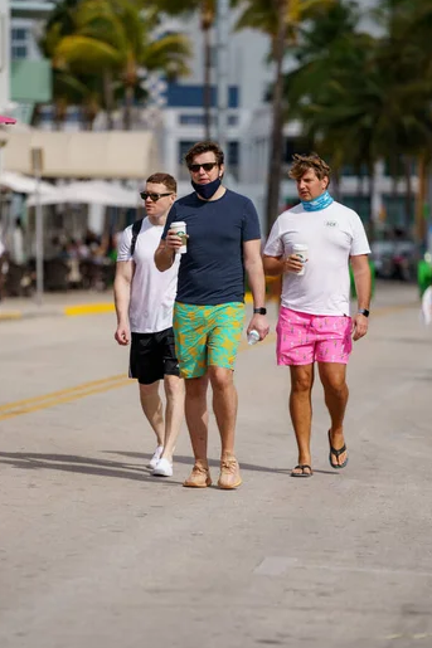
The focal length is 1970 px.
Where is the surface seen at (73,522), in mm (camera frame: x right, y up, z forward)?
(-710, -993, 9802)

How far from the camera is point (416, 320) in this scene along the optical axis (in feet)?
118

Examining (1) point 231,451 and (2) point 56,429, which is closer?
(1) point 231,451

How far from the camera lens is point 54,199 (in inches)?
1813

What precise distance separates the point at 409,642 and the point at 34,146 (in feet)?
135

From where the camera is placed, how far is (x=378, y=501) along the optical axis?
10754mm

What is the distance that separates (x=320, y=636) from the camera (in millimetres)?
7044

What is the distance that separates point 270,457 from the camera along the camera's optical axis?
13003mm

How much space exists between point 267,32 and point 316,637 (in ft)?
177

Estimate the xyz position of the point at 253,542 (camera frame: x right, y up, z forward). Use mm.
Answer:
(176, -1023, 9173)

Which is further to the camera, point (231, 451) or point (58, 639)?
point (231, 451)

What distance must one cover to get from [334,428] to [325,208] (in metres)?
1.41

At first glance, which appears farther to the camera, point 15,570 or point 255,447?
point 255,447

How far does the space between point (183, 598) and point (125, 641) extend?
34.3 inches

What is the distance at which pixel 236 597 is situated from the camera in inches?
306

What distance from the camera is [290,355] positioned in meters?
11.8

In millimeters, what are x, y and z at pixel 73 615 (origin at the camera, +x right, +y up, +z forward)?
(-533, -1094, 7349)

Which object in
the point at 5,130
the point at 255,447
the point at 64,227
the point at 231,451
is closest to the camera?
the point at 231,451

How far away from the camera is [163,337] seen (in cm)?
1199

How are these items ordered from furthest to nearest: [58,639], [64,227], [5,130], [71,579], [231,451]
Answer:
1. [64,227]
2. [5,130]
3. [231,451]
4. [71,579]
5. [58,639]

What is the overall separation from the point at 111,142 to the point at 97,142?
0.37m

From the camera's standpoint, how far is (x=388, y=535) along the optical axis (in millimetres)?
9519

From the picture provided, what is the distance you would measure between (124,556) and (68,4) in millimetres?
72468
